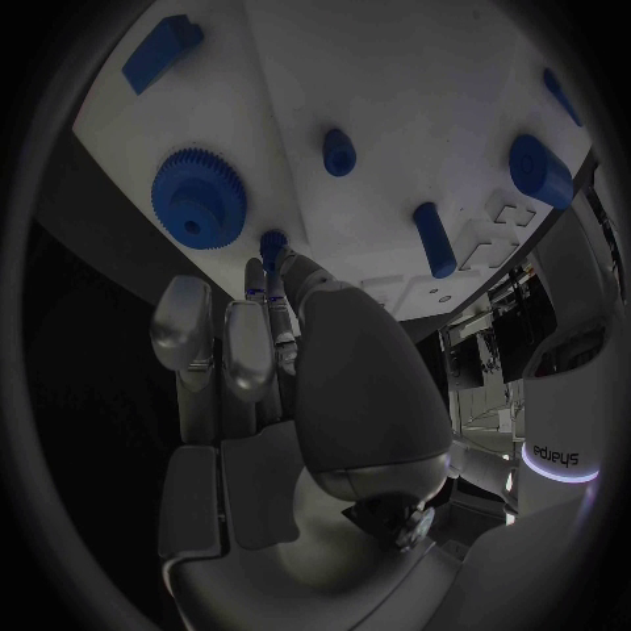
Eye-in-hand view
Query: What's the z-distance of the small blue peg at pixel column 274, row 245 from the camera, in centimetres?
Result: 12.8 cm
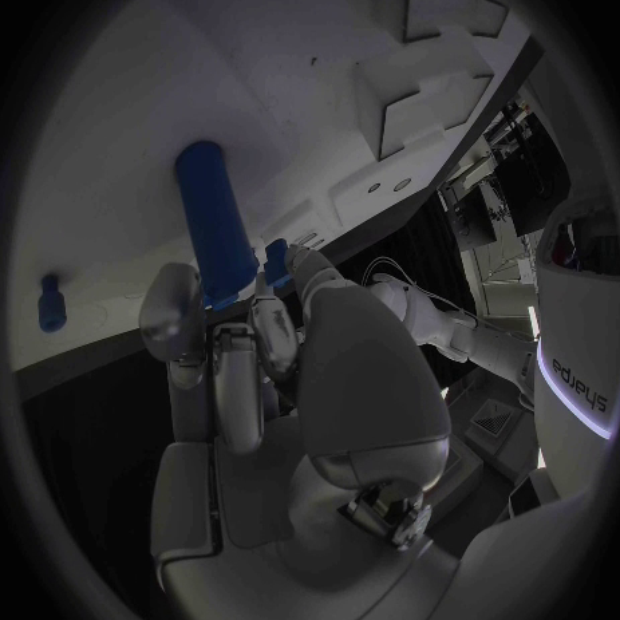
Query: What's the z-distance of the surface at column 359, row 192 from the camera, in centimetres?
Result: 14.4 cm
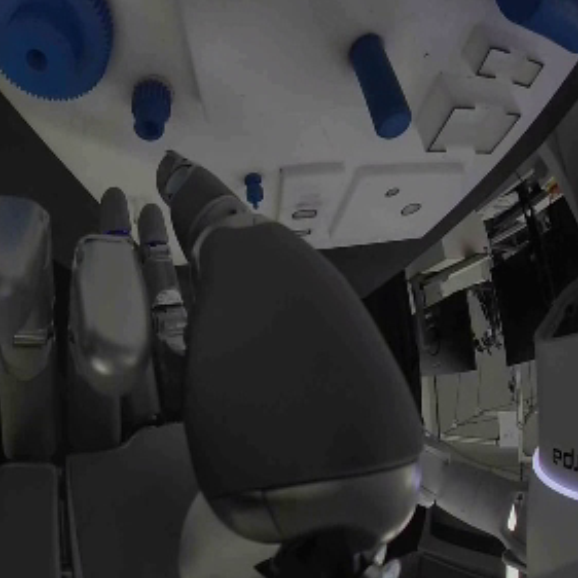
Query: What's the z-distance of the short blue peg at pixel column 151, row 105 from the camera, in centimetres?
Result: 11.1 cm
